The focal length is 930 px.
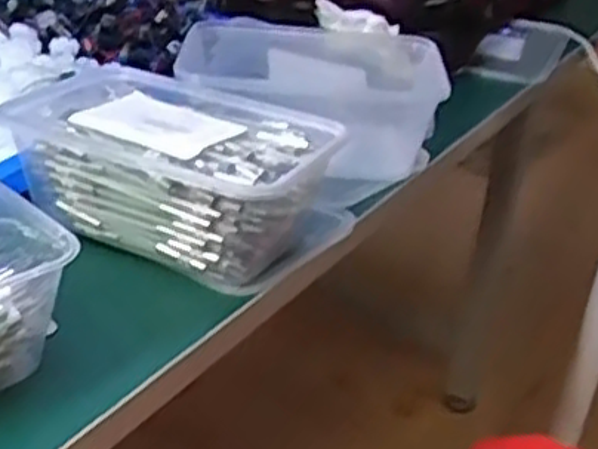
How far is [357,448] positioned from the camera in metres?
1.329

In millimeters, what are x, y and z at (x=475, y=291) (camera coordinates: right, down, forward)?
(275, 103, 1445)

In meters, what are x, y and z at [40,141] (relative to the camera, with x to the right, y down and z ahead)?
(-0.136, -0.044, 0.483)

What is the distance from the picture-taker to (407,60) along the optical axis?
701 millimetres

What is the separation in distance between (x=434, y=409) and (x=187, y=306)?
0.971 m

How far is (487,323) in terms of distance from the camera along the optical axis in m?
1.489

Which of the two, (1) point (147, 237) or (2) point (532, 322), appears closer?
(1) point (147, 237)

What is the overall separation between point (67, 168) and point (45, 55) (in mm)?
198

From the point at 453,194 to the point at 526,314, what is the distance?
25.2cm

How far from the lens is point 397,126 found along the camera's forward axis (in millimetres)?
621

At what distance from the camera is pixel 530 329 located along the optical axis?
1470 mm

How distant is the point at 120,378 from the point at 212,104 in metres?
0.177

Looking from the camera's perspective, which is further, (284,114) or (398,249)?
(398,249)

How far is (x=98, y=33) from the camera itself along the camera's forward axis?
692 mm

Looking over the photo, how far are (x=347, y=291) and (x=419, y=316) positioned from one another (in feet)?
0.423

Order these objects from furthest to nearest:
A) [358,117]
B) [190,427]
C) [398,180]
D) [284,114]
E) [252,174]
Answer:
[190,427]
[358,117]
[398,180]
[284,114]
[252,174]

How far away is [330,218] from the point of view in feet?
1.801

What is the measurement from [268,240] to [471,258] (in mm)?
955

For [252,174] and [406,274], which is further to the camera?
[406,274]

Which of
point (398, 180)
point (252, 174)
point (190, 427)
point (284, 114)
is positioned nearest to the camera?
point (252, 174)

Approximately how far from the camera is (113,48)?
0.688m

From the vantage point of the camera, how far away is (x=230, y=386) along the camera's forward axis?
1341 millimetres

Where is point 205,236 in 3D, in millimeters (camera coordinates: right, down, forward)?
(-47, 6, 465)
